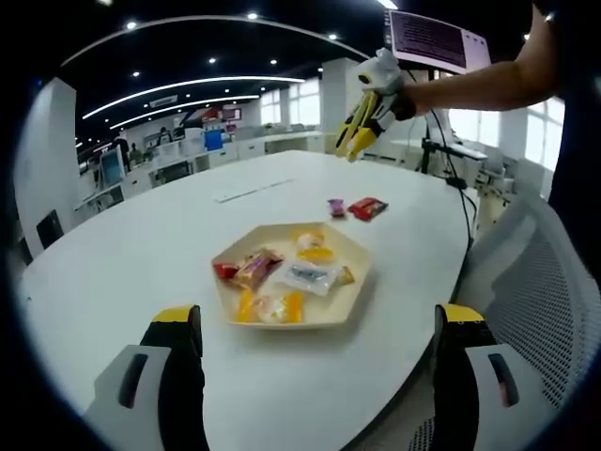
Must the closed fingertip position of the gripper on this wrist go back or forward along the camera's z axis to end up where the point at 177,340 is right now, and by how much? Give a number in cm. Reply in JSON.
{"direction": "back", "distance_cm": 6.3}

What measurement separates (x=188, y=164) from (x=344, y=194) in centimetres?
328.2

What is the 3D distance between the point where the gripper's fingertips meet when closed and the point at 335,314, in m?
0.098

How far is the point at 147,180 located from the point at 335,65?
447.6 cm

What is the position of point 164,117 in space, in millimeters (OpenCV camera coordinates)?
(-5094, -3647, 4657)

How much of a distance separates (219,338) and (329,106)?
16.568ft

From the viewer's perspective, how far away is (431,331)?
0.576 feet

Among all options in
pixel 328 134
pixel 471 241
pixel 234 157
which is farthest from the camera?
pixel 328 134

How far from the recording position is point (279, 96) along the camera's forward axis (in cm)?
548.2

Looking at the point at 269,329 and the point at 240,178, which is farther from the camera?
the point at 240,178

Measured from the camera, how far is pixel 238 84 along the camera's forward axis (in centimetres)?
488.2

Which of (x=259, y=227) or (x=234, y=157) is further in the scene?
(x=234, y=157)

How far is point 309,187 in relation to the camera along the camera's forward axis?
2.018 ft

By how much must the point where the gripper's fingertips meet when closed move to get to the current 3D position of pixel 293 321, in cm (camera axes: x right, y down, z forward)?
(-1.7, 5.1, 6.3)

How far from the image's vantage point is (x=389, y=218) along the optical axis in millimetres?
418

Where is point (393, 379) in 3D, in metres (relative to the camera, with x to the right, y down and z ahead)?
(0.078, 0.149, 0.135)

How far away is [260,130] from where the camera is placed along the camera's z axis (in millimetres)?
3987

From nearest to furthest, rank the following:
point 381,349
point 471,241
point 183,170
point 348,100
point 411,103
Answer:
point 381,349, point 411,103, point 471,241, point 183,170, point 348,100

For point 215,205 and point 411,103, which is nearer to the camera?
point 411,103

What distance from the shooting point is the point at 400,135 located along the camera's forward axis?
13.217 ft

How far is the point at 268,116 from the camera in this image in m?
5.619

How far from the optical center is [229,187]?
26.16 inches

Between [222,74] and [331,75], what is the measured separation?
9.778 ft

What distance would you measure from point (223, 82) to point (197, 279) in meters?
6.655

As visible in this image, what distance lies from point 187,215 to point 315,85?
592.3 cm

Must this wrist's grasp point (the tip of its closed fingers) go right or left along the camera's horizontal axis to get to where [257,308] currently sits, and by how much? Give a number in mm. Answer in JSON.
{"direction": "left", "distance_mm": 58}

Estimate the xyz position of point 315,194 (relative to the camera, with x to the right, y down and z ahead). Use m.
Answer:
(0.009, -0.082, 0.556)
